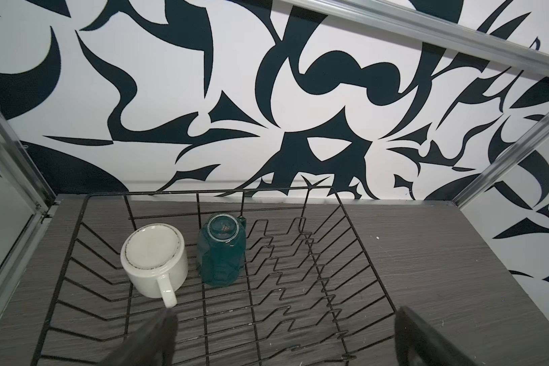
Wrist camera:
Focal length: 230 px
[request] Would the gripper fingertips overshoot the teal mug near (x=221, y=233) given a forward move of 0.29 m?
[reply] Yes.
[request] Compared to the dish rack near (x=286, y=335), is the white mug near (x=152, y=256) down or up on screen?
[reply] up
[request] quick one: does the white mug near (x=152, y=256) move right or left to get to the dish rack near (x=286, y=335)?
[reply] right
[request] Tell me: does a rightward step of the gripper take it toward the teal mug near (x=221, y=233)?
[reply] No.
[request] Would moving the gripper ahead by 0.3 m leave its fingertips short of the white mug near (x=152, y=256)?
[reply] No.
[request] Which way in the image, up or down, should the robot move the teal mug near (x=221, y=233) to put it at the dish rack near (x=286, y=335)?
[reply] down
